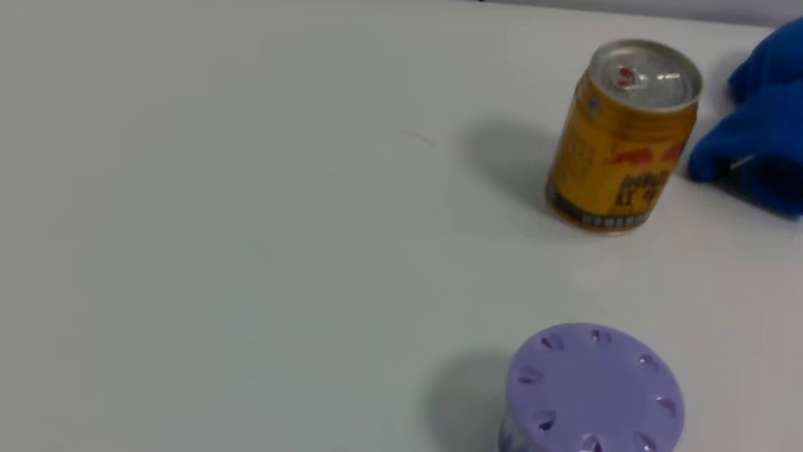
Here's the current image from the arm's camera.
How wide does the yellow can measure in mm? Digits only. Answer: 66
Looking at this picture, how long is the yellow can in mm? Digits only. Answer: 109
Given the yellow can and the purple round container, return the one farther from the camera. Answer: yellow can
